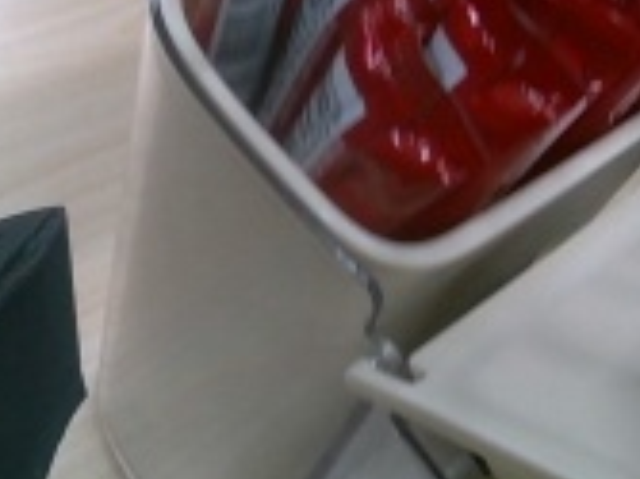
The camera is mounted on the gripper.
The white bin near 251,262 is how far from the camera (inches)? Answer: 5.0 in.
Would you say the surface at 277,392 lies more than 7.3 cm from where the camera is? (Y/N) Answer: Y.
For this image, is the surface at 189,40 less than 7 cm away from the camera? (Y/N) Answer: N.
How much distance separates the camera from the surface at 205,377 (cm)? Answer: 15.6 cm.
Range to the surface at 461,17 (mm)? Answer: 120 mm.
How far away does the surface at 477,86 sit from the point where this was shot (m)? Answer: 0.118 m.
